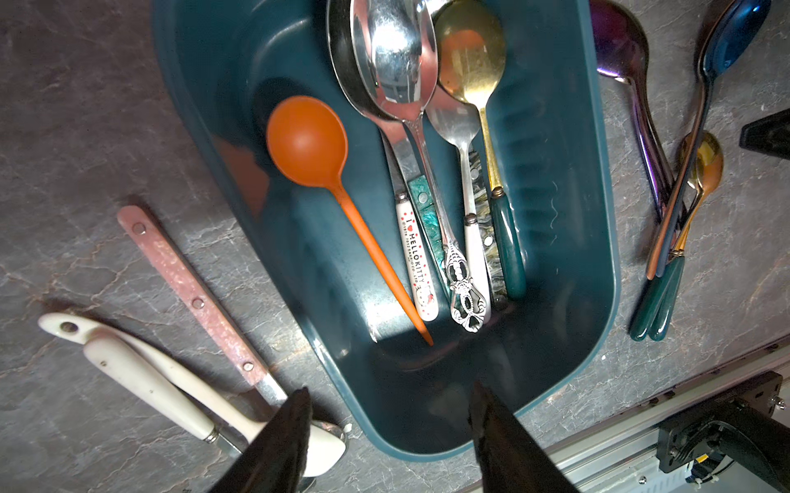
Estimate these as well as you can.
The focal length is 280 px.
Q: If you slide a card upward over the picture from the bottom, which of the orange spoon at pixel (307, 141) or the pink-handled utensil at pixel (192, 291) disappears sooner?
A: The pink-handled utensil.
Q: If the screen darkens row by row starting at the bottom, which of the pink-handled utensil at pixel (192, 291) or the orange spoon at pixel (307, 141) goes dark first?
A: The pink-handled utensil.
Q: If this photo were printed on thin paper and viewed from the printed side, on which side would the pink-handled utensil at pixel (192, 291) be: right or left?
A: Left.
